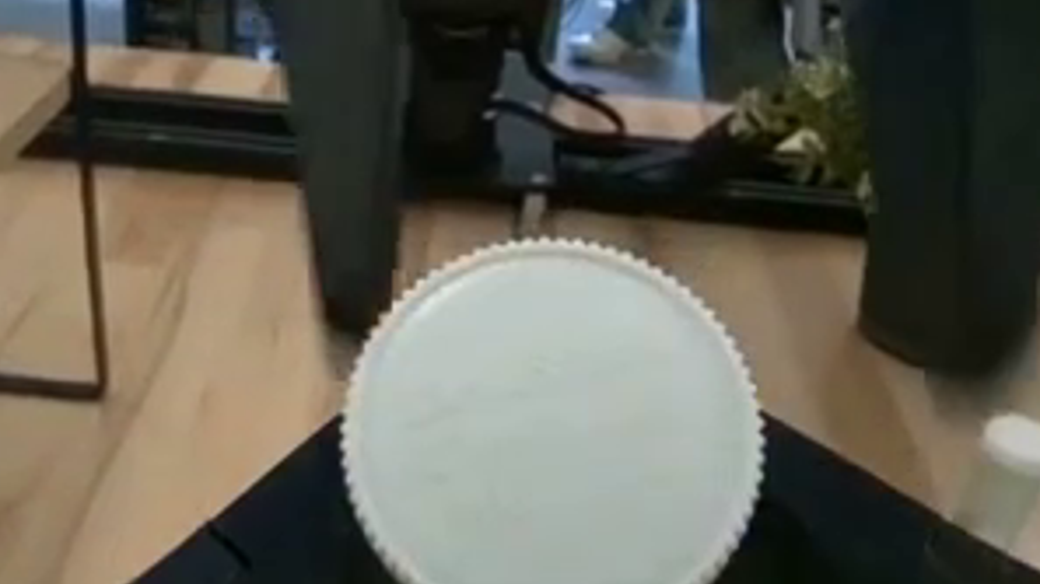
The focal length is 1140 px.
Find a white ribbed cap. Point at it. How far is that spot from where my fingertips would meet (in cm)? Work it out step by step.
Where the fingertips would meet: pixel (537, 436), depth ≈ 11.0 cm
White ribbed cap: pixel (555, 442), depth ≈ 7.1 cm
Forward = object depth - fingertip depth = 7.1 - 11.0 = -3.9 cm
Right of the fingertips ≈ -0.2 cm
Down from the fingertips ≈ -0.6 cm
Total distance = sqrt(forward^2 + right^2 + down^2) = sqrt((-3.9)^2 + (-0.2)^2 + (-0.6)^2) = 4.0 cm
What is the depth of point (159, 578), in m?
0.068
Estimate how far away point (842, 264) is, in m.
0.635
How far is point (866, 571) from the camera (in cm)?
6.8
